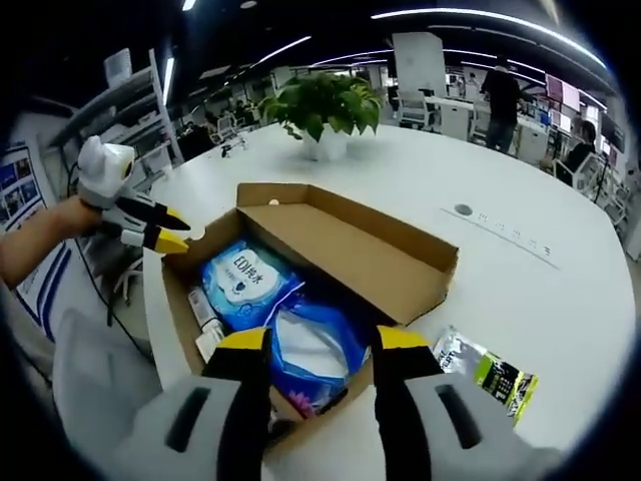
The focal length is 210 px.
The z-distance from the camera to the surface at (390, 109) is 4069 mm.
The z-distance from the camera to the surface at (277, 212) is 330 mm.
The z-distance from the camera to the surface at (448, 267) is 239 mm.
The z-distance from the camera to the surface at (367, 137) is 802 mm.
